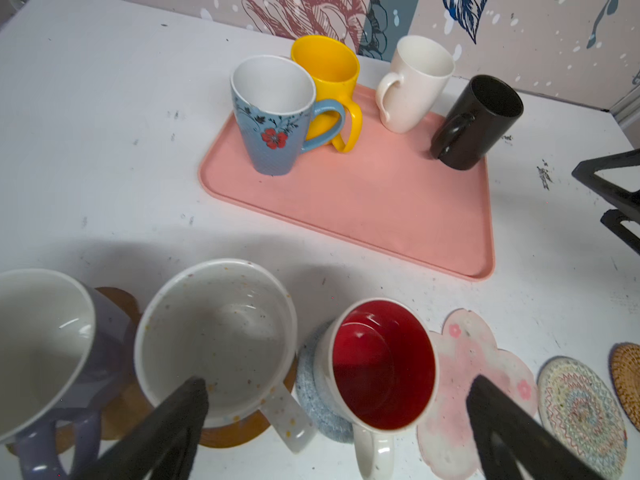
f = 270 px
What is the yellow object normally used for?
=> Drinking
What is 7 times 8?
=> Fifty-six
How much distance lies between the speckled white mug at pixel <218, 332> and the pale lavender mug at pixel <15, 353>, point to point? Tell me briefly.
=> Close to 0.134 meters.
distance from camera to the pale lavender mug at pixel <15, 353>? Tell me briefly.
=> Looks like 0.209 meters.
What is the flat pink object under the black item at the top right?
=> Tray
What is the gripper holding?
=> The gripper does not appear to be holding anything.
